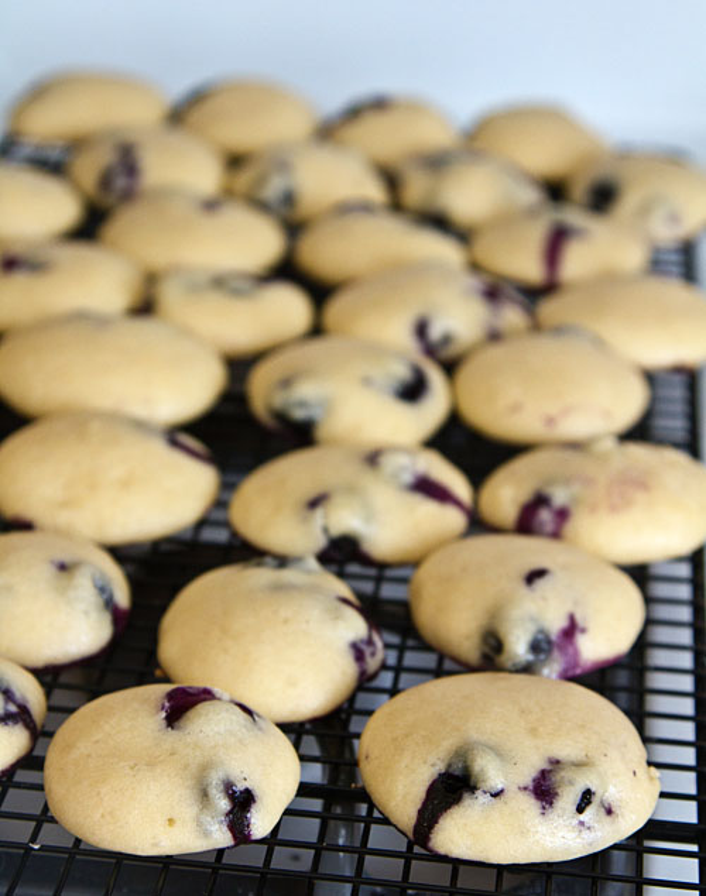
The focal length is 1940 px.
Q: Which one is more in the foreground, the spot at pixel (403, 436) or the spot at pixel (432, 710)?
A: The spot at pixel (432, 710)
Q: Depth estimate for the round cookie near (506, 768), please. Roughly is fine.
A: Around 43 cm
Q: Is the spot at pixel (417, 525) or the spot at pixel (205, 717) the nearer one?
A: The spot at pixel (205, 717)
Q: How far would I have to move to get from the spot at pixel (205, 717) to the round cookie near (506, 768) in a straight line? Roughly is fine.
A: Around 7 cm
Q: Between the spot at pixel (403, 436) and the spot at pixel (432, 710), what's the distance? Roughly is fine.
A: Around 14 cm
